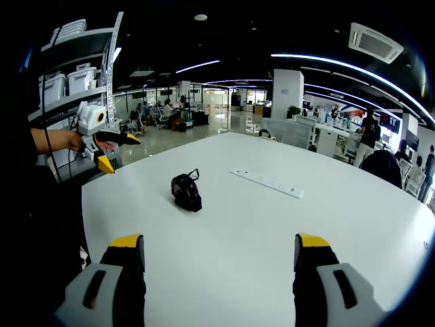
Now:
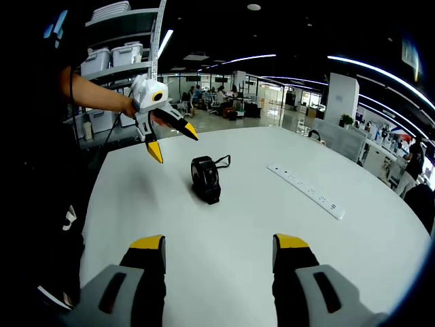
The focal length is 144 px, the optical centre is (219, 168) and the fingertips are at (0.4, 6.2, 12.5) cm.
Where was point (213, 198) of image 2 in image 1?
[197, 206]
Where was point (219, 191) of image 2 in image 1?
[200, 199]
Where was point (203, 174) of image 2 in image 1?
[186, 189]
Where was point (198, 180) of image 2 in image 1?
[181, 194]
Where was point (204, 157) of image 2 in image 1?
[181, 175]
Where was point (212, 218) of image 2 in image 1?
[197, 224]
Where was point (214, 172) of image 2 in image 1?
[194, 185]
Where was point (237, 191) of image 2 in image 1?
[211, 197]
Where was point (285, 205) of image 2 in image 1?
[253, 198]
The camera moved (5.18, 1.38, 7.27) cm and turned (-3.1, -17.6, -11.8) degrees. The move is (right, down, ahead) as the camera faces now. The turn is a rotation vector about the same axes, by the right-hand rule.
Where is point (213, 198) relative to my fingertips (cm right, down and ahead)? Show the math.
Match in image 1: (197, 206)
Lens distortion: too large to triangulate
Depth ≈ 31.2 cm
Right of the camera ≈ -1.4 cm
Down from the camera ≈ 6.8 cm
From the fingertips = (right, down, depth) − fingertips = (-1.4, 6.8, 31.2) − (0.4, 6.2, 12.5) = (-1.8, 0.6, 18.7) cm
Would the fingertips close on that exact spot? no
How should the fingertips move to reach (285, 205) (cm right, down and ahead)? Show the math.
Match in image 1: (253, 198)
Lens distortion: too large to triangulate
Depth ≈ 31.3 cm
Right of the camera ≈ 15.7 cm
Down from the camera ≈ 9.0 cm
From the fingertips = (right, down, depth) − fingertips = (15.7, 9.0, 31.3) − (0.4, 6.2, 12.5) = (15.3, 2.8, 18.8) cm
Would the fingertips close on that exact spot? no
